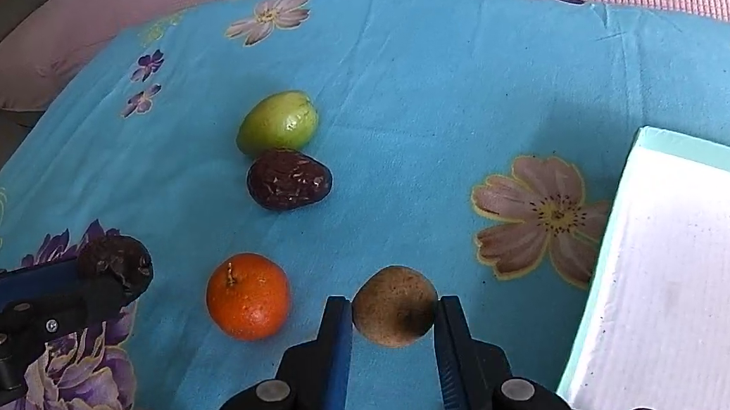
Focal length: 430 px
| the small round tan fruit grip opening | 0.025 metres. |
